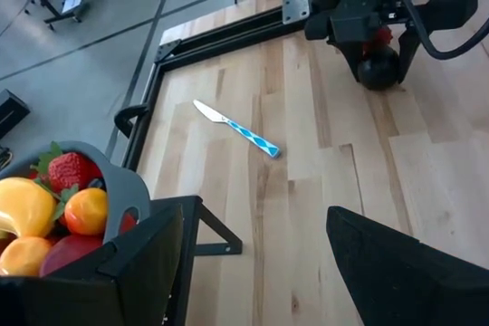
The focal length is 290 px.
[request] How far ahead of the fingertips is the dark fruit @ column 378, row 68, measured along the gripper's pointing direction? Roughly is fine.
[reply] 31 cm
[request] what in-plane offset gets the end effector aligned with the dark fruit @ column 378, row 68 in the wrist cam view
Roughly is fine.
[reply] Right by 19 cm, up by 4 cm
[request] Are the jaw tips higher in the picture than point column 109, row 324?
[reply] Yes
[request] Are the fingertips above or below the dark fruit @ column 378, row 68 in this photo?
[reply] Below
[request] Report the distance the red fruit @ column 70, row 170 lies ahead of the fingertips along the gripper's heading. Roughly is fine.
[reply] 11 cm
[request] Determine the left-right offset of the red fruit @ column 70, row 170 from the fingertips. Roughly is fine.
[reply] Left by 13 cm
